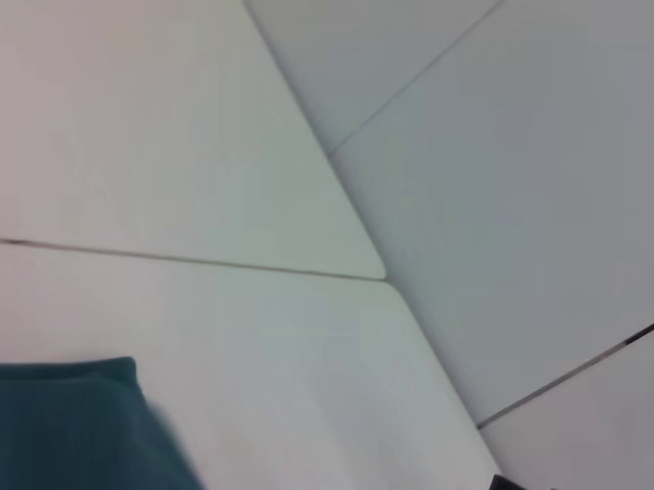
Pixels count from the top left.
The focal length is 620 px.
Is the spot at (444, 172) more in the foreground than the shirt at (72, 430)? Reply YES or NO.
NO

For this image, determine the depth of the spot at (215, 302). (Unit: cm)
Roughly 45.3cm.

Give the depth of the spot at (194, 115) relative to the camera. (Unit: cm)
59.7cm, roughly.

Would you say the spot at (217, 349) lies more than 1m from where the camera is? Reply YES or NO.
NO

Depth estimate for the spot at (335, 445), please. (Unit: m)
Estimated at 0.464m.

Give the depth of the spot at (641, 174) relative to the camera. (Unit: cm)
Looks like 61.2cm.

